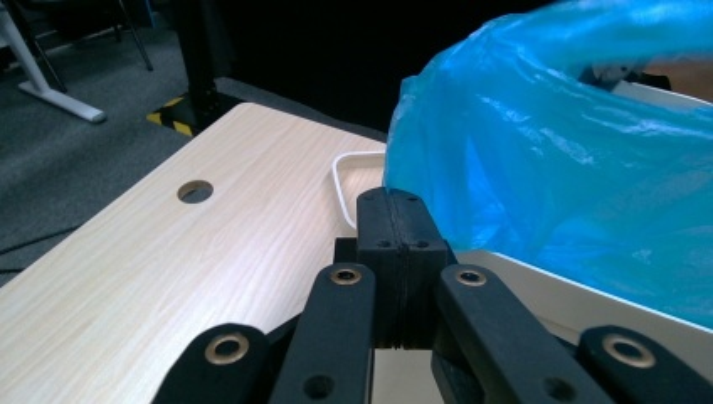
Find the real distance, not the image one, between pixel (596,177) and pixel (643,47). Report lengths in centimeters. 6.5 cm.
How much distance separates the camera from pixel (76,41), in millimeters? 2119 mm.
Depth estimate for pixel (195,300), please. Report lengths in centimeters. 41.0 cm.
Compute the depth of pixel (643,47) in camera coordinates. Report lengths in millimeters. 173 mm.
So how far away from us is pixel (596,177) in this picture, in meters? 0.177 m.
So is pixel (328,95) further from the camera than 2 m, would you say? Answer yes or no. No.
